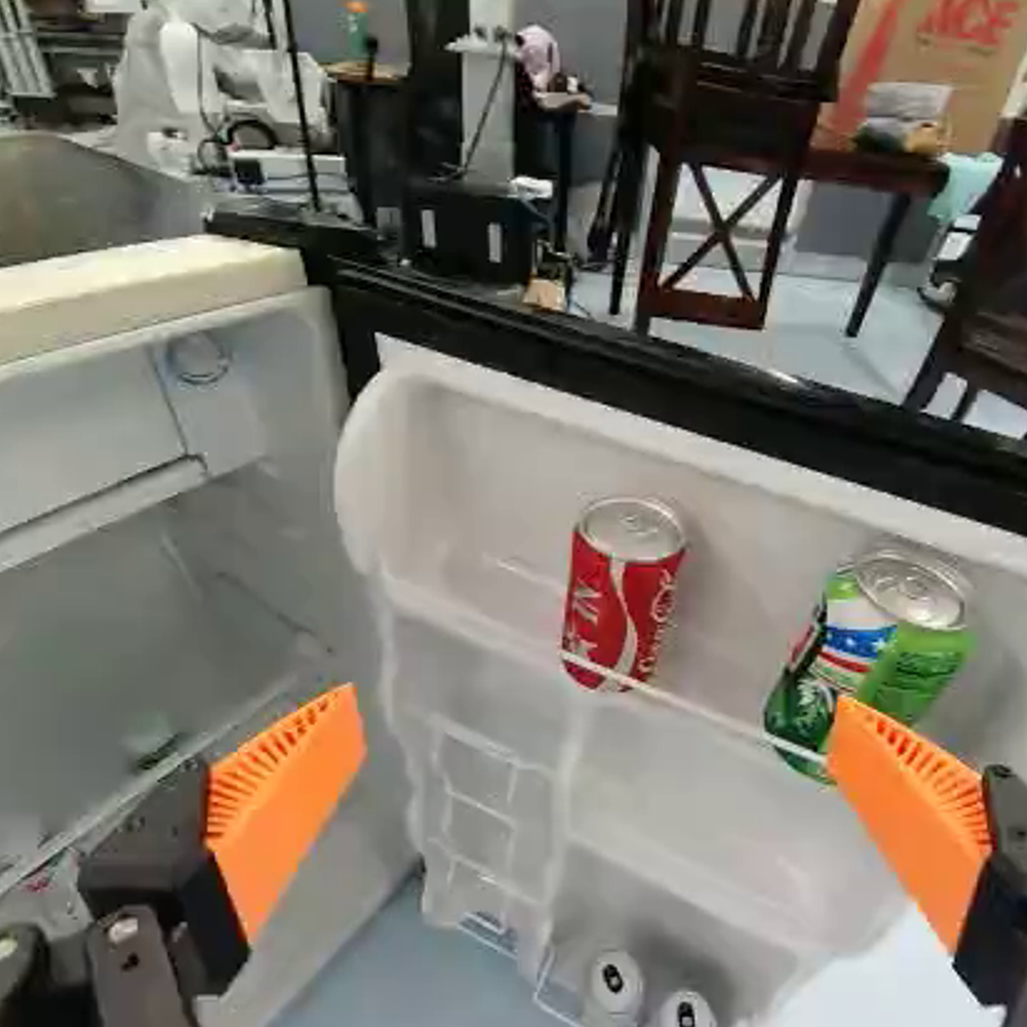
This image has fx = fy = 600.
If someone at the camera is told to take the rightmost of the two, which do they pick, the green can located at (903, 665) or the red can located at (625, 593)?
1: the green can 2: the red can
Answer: 1: the green can
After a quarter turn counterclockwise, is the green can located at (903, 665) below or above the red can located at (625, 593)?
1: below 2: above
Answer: 2: above
